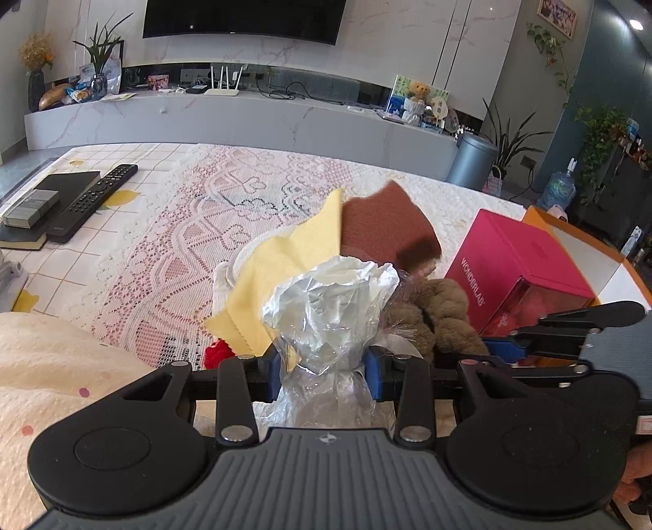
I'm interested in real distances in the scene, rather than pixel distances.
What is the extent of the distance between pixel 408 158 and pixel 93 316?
187.0 centimetres

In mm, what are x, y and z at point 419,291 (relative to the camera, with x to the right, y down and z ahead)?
(63, 13, 203)

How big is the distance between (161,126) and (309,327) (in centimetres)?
188.0

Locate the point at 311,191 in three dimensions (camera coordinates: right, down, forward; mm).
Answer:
(-27, -132, 478)

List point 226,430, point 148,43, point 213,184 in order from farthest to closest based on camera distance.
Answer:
point 148,43
point 213,184
point 226,430

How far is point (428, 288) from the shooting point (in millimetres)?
207

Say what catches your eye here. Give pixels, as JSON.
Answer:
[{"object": "crinkled silver-and-clear plastic bag", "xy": [326, 322]}]

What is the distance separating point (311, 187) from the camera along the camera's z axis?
48.7 centimetres

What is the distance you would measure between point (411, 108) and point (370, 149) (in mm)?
401

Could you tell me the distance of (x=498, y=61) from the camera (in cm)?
150.4

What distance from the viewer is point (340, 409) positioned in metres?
0.12

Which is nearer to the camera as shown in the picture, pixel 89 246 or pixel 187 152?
pixel 89 246

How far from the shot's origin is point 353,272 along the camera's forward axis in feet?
0.47

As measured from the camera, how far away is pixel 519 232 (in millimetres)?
273

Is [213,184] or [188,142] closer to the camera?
[213,184]

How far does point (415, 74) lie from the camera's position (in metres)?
1.62

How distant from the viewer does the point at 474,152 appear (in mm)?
1553

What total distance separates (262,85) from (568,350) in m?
1.99
